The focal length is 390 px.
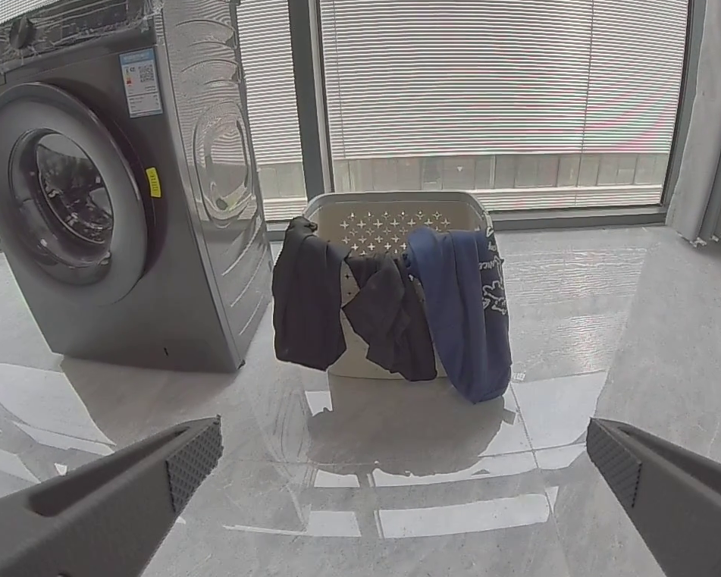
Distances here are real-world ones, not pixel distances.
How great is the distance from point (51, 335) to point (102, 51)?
77.7 cm

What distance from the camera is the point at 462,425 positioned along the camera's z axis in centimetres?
76.1

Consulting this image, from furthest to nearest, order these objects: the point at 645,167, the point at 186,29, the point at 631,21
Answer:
the point at 645,167 → the point at 631,21 → the point at 186,29

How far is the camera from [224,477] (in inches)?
27.75

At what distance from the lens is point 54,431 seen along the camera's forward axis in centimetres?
77.9

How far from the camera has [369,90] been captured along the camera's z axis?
1.27 meters

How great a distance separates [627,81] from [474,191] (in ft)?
2.49

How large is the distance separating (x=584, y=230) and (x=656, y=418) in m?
0.93

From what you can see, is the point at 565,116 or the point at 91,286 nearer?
the point at 91,286

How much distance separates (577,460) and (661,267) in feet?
2.85

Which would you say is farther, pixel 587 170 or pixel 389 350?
pixel 587 170

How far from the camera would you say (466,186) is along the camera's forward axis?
57.27 inches

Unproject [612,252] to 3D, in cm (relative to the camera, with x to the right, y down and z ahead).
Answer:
(89.7, -10.4, 124.1)

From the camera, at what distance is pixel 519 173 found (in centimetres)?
141.1

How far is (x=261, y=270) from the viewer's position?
1.07 m

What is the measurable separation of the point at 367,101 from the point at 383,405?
3.330ft

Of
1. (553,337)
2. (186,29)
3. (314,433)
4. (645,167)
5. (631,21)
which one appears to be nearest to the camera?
(186,29)

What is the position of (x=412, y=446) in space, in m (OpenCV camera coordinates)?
(0.095, 0.303, 0.734)

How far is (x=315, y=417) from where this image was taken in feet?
2.68

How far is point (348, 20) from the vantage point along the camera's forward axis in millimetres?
1136

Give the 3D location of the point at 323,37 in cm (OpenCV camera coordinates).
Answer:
(-14.0, -84.5, 117.3)

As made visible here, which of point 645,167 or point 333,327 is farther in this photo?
point 645,167

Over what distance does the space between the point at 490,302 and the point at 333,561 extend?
501 mm
